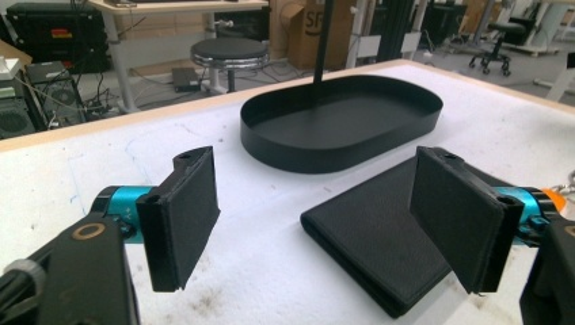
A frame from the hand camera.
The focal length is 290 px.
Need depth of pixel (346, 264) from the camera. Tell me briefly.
Pixel (346, 264) sits about 19.7 cm away.
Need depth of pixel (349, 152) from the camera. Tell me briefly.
Pixel (349, 152) sits about 29.1 cm away.
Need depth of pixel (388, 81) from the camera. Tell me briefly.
Pixel (388, 81) sits about 47.0 cm away.
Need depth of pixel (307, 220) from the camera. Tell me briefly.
Pixel (307, 220) sits about 22.3 cm away.
